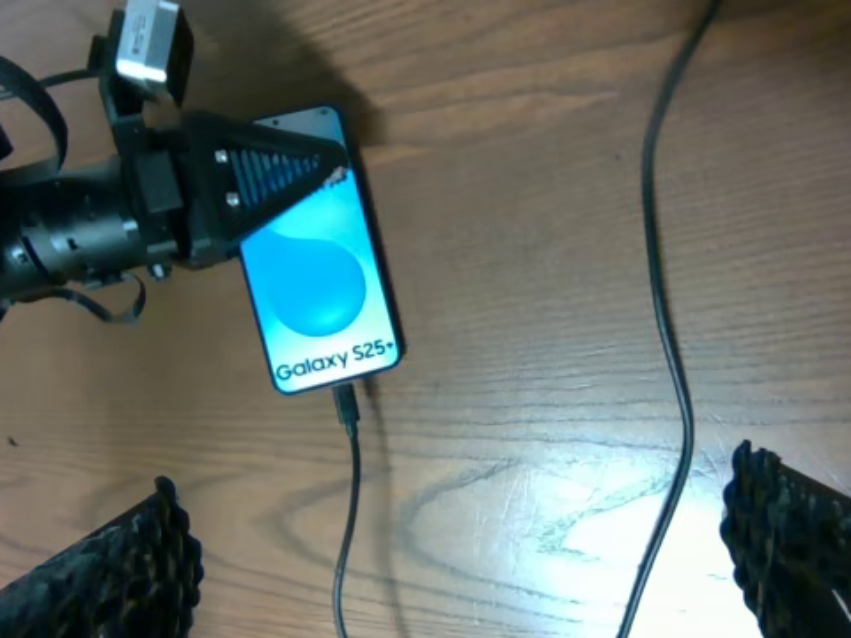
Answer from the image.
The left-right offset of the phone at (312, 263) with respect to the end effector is 75 mm to the left.
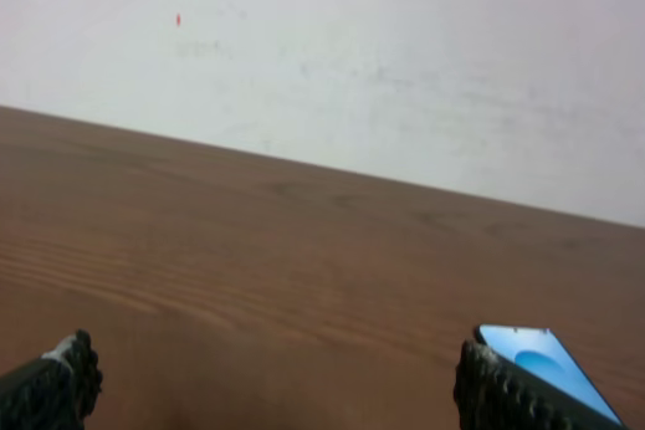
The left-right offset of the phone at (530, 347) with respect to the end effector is 211 mm to the right.
